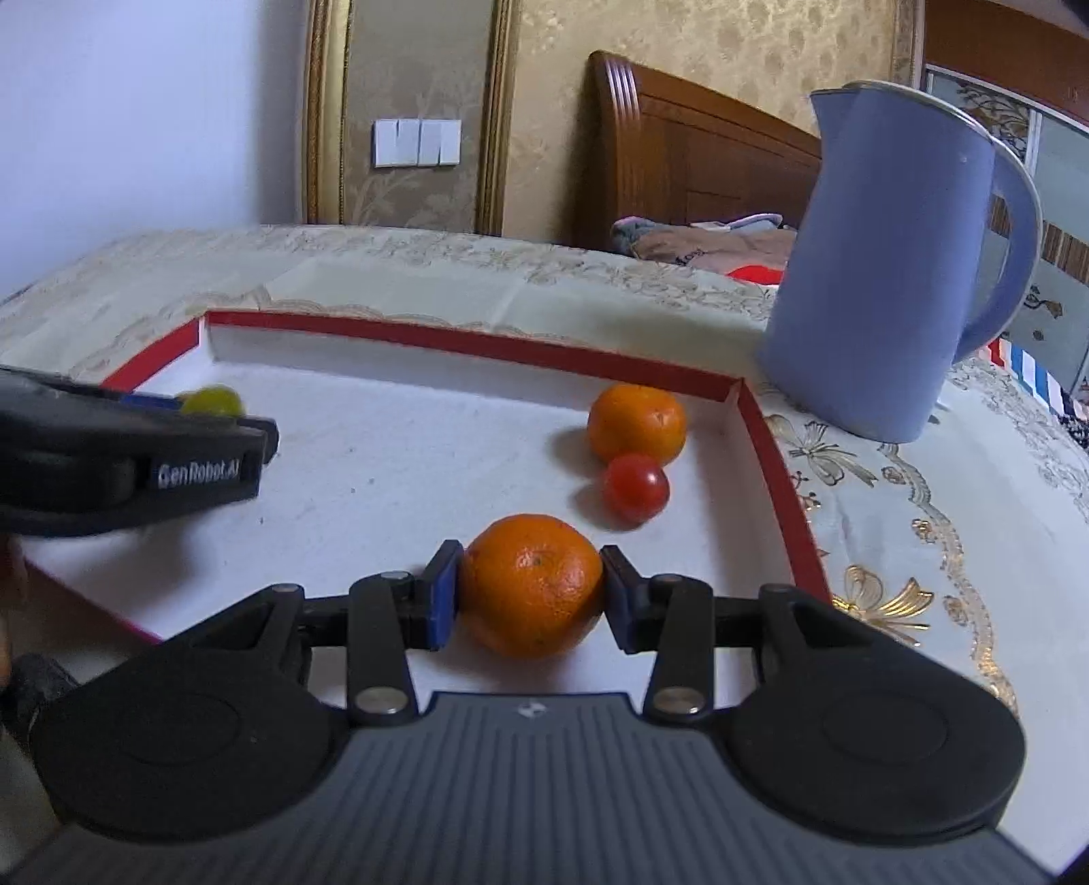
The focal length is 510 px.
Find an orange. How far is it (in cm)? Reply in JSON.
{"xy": [531, 594], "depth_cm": 11.3}
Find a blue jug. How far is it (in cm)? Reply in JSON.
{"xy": [868, 327], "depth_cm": 26.2}
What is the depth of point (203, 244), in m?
0.51
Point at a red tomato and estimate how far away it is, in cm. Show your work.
Location: (637, 487)
Edges: (616, 457), (653, 516)
Apparent size = √((653 − 616)² + (516 − 457)²) = 70 px
Physical size ≈ 2.7 cm
Distance = focal length × physical size ÷ apparent size = 510 × 2.7 ÷ 70 = 19.7 cm
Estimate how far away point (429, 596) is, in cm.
9.7
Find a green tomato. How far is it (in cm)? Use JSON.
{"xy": [209, 401], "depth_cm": 16.5}
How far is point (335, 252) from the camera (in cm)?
47.3
